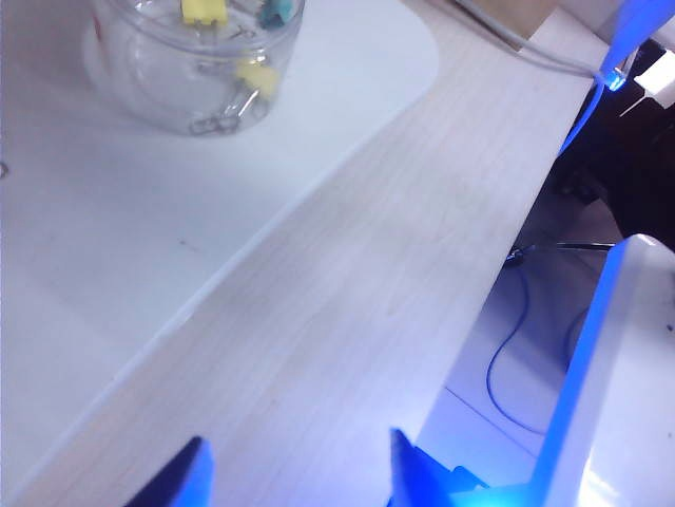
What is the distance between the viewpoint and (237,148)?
0.879 ft

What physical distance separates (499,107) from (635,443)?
0.30 metres

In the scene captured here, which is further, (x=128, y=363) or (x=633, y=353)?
(x=633, y=353)

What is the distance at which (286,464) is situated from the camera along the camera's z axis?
0.886 ft

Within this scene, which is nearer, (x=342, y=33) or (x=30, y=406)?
(x=30, y=406)

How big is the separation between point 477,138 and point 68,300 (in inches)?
13.42

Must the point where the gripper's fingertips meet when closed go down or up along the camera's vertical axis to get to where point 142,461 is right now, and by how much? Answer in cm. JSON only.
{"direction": "down", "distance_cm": 6.8}

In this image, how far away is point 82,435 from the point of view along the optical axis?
24.1cm

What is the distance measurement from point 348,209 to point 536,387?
3.405 ft

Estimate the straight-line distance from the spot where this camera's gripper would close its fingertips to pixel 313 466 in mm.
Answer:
198

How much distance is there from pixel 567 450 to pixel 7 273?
0.34 meters

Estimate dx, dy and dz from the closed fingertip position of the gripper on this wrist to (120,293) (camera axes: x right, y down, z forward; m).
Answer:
(-0.093, -0.021, 0.124)

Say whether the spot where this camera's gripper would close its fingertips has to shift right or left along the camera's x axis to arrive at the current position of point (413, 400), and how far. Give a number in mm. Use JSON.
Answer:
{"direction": "right", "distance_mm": 53}

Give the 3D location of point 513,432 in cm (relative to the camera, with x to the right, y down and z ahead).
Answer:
(39.0, 41.6, 112.8)

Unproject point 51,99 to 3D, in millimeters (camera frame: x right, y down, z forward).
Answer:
(-148, -78, 241)

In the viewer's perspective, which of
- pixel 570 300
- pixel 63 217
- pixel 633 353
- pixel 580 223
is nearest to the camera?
pixel 63 217

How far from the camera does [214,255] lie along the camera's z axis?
0.24 m

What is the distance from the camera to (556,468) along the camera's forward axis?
0.32 metres

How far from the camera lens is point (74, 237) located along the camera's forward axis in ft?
0.72

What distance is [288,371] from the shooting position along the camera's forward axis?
0.29m

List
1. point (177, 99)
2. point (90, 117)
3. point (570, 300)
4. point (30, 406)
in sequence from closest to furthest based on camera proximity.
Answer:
point (30, 406), point (90, 117), point (177, 99), point (570, 300)

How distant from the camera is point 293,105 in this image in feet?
0.96

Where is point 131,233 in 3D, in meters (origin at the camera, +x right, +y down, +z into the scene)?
(-0.103, -0.010, 0.230)

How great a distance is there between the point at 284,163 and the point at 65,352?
14.4cm

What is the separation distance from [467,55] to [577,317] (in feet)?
3.53

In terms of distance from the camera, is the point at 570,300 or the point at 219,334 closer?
the point at 219,334

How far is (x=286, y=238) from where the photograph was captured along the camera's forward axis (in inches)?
12.68
